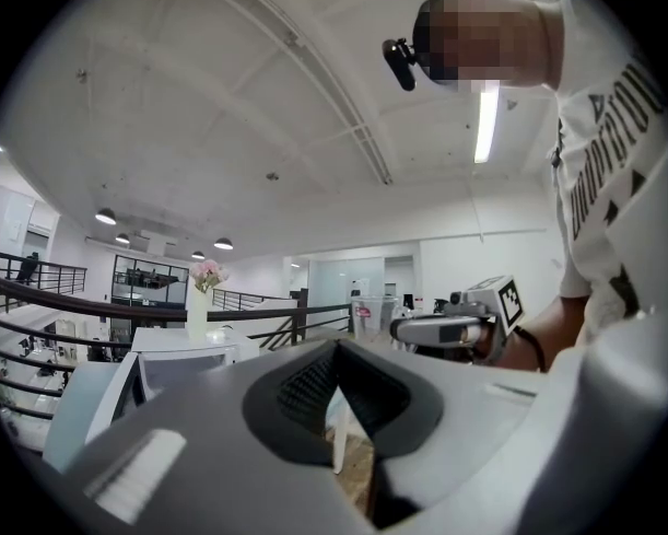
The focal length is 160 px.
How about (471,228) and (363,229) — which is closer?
(471,228)

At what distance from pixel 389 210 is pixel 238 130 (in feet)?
9.874

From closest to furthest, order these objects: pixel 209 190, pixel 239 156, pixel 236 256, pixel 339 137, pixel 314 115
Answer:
pixel 314 115 < pixel 339 137 < pixel 239 156 < pixel 209 190 < pixel 236 256

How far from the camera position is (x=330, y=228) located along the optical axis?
11.712 feet

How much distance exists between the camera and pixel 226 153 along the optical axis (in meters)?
2.375

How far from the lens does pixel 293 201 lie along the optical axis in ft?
13.930

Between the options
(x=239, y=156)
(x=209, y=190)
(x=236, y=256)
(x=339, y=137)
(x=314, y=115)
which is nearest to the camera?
(x=314, y=115)

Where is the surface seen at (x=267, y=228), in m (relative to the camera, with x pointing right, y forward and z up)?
(-2.012, 4.662, 1.185)

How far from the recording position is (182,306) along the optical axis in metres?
4.994

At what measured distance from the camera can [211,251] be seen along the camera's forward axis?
18.880ft

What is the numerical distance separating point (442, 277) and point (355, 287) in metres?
1.581

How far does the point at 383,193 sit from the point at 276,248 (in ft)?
10.047

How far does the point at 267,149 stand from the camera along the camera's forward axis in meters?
2.399

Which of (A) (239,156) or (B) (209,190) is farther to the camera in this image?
(B) (209,190)

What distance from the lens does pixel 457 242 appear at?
2.330 m

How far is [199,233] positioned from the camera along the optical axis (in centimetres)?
521.3

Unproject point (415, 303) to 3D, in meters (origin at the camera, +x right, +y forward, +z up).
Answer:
(1.956, 3.668, -0.871)

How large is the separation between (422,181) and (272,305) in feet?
12.812

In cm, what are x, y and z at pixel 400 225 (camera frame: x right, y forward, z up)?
(121.4, 281.8, 75.1)

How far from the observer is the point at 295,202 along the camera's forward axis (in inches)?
164.69

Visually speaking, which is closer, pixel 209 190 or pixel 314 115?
pixel 314 115

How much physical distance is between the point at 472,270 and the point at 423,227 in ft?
3.571

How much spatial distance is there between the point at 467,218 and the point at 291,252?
3.793m
